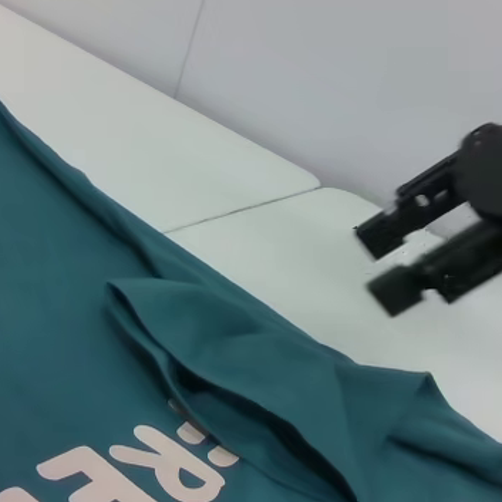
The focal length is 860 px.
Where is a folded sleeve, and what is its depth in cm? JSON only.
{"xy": [260, 381], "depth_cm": 46.2}
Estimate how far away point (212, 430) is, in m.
0.42
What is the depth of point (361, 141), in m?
0.82
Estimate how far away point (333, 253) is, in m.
0.68
